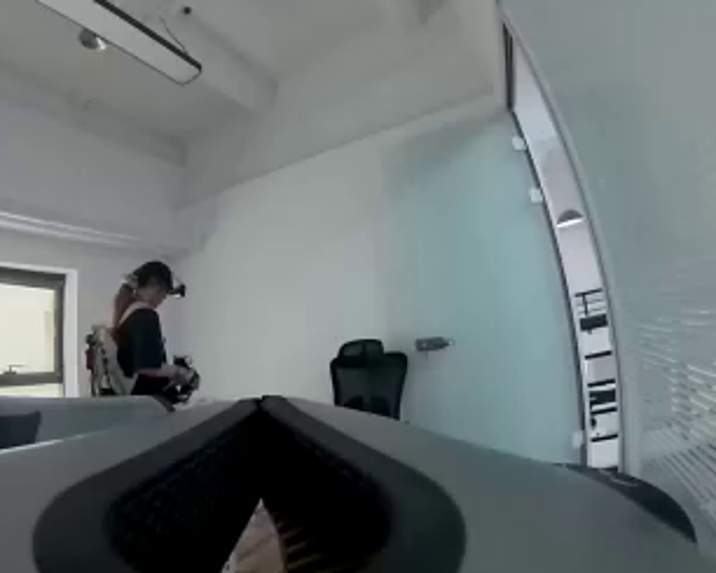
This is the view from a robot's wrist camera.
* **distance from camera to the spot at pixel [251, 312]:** 9.2 feet
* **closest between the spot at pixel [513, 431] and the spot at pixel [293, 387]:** The spot at pixel [513, 431]
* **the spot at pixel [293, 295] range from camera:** 8.7 feet
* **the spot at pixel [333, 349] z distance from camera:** 8.3 feet
